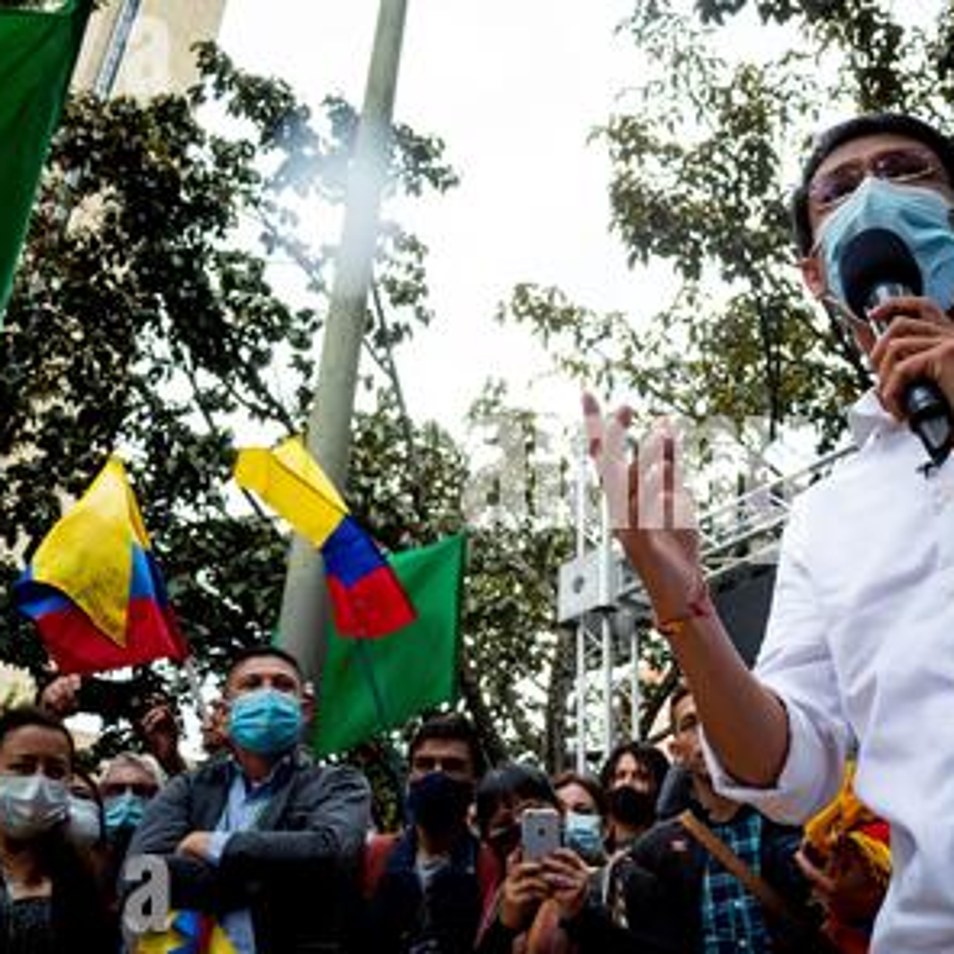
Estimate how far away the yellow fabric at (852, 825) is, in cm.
266.4
